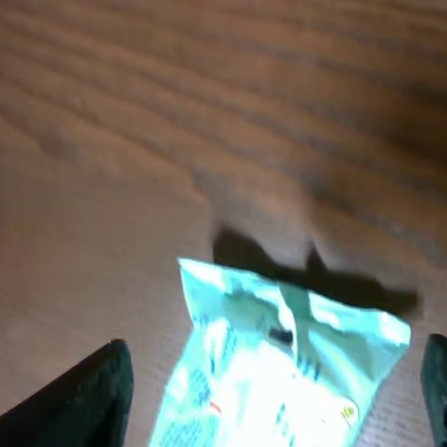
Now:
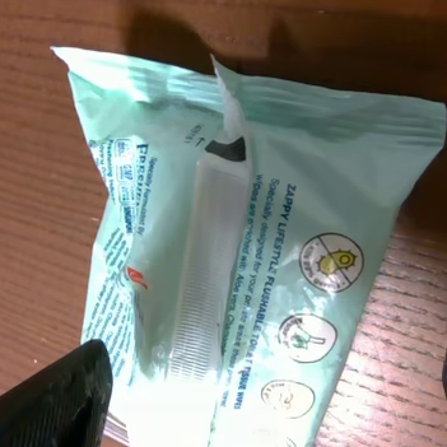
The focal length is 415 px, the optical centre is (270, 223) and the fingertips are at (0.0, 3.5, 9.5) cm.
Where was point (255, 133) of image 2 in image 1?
[298, 326]
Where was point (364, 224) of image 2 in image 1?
[360, 392]
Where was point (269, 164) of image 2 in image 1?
[306, 348]
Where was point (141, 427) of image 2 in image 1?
out of view
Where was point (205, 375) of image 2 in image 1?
out of view
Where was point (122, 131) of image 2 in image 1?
[215, 314]
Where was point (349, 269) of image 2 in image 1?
[350, 417]
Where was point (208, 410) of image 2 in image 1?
out of view
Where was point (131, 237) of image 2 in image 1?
[214, 381]
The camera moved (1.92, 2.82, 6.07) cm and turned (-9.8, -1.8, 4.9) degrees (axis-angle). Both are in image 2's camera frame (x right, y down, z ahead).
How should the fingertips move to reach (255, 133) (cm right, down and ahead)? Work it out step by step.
In image 1: (298, 326)
Lens distortion: small
With the camera's turn undone = (298, 326) rotated by (9.8, 1.8, -4.9) degrees = (316, 250)
Shift in y = 250 - 133 = 117 px
Pixels from centre = 250 - 223 = 27 px
Depth = (focal length × move down - pixels from centre × move ahead) / shift = (415 × 2.82 - 27 × 6.07) / 117 = (1170.3 - 163.89) / 117 = 1006.41 / 117 = 8.6 cm
Right of the camera = (x - centre x) × depth / focal length = (255 - 270) × 8.6 / 415 = -0.3 cm
Down from the camera = (y - centre y) × depth / focal length = (133 - 223) × 8.6 / 415 = -1.9 cm
From the fingertips = (right, down, depth) - fingertips = (-0.3, -1.9, 8.6) - (0.0, 3.5, 9.5) = (-0.3, -5.4, -0.9) cm
Between the fingers? no
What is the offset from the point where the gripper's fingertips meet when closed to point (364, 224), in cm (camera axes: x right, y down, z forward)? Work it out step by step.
In image 1: (360, 392)
Lens distortion: small
With the camera's turn undone = (360, 392) rotated by (9.8, 1.8, -4.9) degrees = (379, 307)
Shift in y = 307 - 224 = 83 px
Pixels from centre = 307 - 223 = 84 px
Depth = (focal length × move down - pixels from centre × move ahead) / shift = (415 × 2.82 - 84 × 6.07) / 83 = (1170.3 - 509.88) / 83 = 660.42 / 83 = 8.0 cm
Right of the camera = (x - centre x) × depth / focal length = (364 - 270) × 8.0 / 415 = 1.8 cm
Down from the camera = (y - centre y) × depth / focal length = (224 - 223) × 8.0 / 415 = 0.0 cm
From the fingertips = (right, down, depth) - fingertips = (1.8, 0.0, 8.0) - (0.0, 3.5, 9.5) = (1.8, -3.5, -1.5) cm
Between the fingers? no
